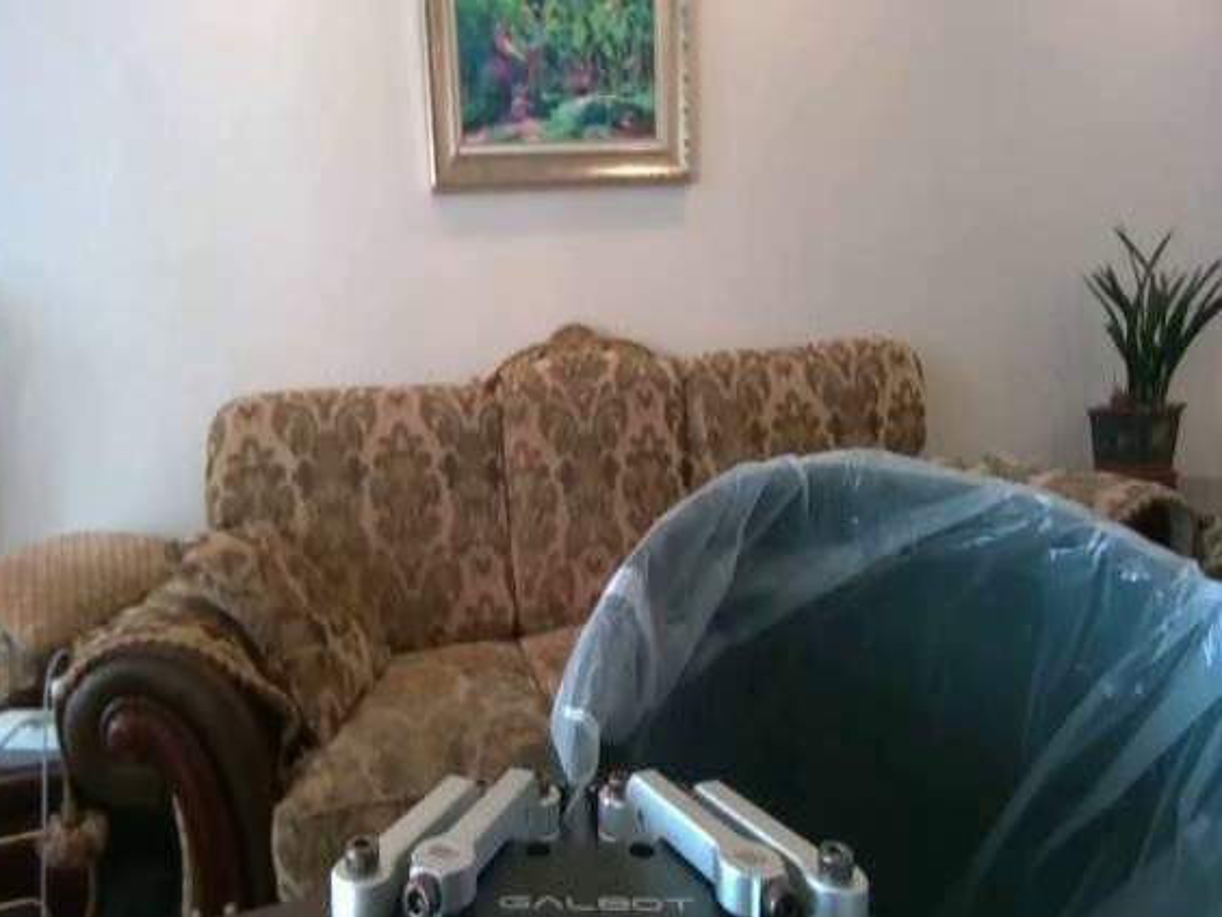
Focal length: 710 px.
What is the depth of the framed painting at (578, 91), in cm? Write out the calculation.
True size ≈ 78.3 cm
Edges: (429, 95), (687, 89)
Size in pixels = sqrt((687 - 429)^2 + (95 - 89)^2) = 258 px
Distance from the camera = focal length * true size / size in pixels = 710 * 78.3 / 258 = 215.5 cm
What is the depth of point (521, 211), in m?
2.123
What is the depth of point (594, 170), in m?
2.141
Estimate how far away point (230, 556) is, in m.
1.351
